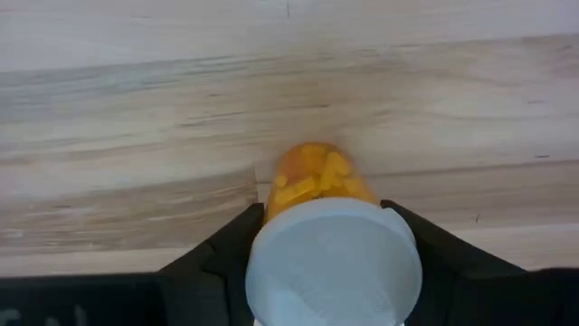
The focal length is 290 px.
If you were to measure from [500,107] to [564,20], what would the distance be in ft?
0.121

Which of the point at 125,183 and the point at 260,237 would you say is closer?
the point at 260,237

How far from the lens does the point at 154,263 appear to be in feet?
0.501

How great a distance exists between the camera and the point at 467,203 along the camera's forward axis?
0.141 metres

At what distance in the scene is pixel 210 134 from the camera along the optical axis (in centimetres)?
12.8

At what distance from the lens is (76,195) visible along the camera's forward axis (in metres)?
0.138

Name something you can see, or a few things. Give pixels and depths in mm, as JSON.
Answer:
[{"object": "white cap", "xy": [330, 258], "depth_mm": 72}]

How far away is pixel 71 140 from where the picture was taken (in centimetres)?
12.8

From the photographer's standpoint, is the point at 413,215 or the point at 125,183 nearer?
the point at 413,215

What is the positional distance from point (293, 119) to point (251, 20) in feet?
0.137

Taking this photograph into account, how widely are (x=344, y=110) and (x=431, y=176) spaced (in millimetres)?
53

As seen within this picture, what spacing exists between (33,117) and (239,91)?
9.0 centimetres

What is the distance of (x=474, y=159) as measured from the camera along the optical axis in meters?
0.133

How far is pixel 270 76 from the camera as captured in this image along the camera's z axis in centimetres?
11.9

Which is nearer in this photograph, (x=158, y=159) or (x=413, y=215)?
(x=413, y=215)

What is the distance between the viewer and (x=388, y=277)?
7.3cm

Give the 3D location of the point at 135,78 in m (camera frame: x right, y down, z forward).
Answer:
(-0.064, -0.036, 0.119)

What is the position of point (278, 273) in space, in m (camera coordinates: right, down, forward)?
(-0.004, 0.027, 0.074)
